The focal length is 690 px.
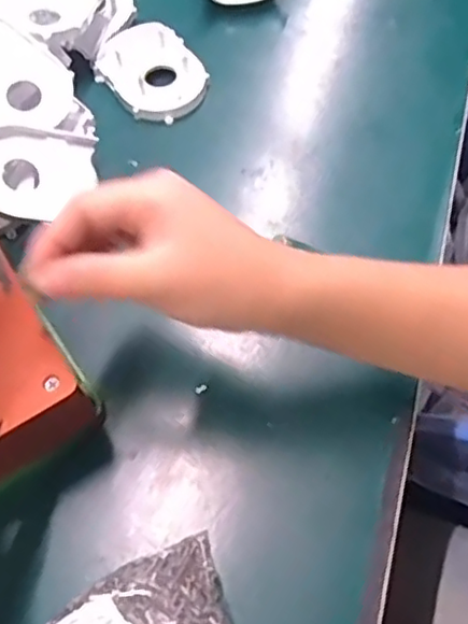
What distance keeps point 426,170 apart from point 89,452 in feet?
0.92

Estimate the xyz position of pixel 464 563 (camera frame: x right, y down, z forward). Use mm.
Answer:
(171, 185, 523)

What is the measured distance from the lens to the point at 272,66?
1.679 feet

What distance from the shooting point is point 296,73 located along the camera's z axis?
20.07 inches

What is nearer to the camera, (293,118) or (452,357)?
(452,357)

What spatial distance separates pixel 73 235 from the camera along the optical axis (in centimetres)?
30.2

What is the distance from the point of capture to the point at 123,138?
48.1cm

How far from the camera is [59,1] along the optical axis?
498mm

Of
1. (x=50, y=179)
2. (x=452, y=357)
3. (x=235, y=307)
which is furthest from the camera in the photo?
(x=50, y=179)

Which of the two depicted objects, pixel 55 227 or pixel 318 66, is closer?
pixel 55 227

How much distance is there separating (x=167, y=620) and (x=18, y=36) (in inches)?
14.75

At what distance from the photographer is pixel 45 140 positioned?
440 millimetres

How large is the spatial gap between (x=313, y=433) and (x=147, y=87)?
0.27m

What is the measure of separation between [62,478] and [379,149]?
0.29m

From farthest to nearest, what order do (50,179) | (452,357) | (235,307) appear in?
(50,179)
(452,357)
(235,307)

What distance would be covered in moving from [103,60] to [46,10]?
54mm

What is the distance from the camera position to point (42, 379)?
0.33 metres

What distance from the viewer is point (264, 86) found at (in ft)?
1.65

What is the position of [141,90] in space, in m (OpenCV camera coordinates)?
(-0.066, -0.157, 0.485)

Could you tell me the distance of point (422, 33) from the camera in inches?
20.46

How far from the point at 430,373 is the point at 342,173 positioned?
16.7 centimetres

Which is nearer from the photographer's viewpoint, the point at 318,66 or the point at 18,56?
the point at 18,56

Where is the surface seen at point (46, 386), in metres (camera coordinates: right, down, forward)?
(-0.087, 0.034, 0.324)
